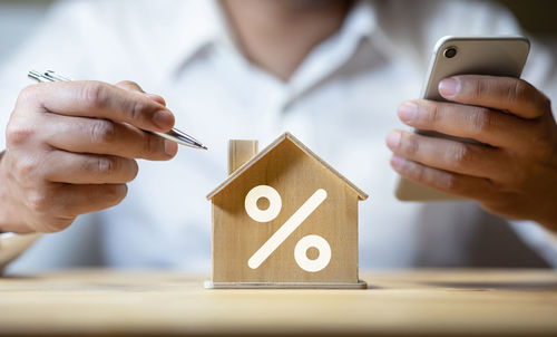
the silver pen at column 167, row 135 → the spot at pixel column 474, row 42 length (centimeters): 22
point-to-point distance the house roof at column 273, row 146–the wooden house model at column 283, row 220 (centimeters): 5
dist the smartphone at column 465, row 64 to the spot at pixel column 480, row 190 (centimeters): 13
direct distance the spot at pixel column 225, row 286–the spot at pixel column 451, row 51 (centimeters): 22
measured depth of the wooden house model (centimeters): 52
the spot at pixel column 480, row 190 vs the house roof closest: house roof
